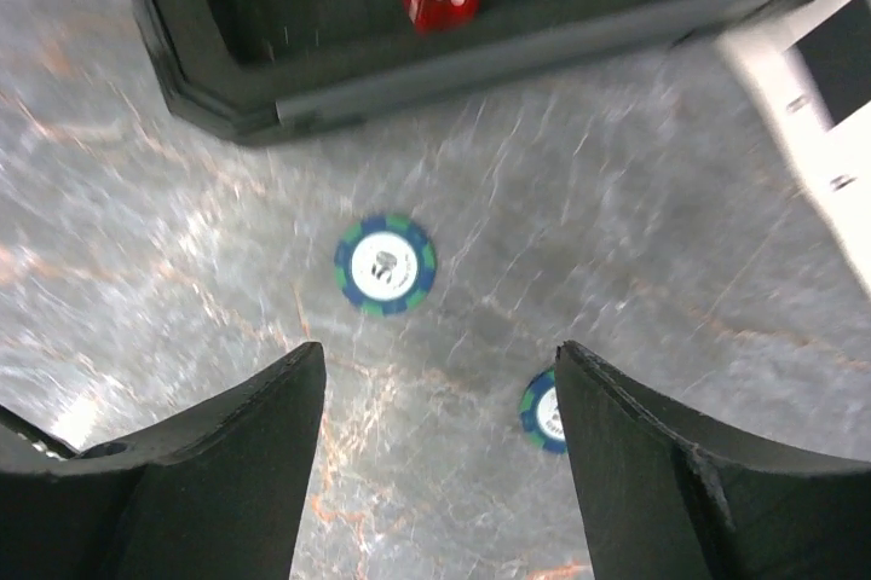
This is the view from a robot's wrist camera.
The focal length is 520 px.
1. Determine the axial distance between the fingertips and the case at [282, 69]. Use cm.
Counting only the direction the gripper points, the case at [282, 69] is ahead of the jaw tips by 5.1 cm.
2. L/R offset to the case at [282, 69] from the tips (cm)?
The sideways correction needed to align the end effector with the case at [282, 69] is 4.1 cm to the left.
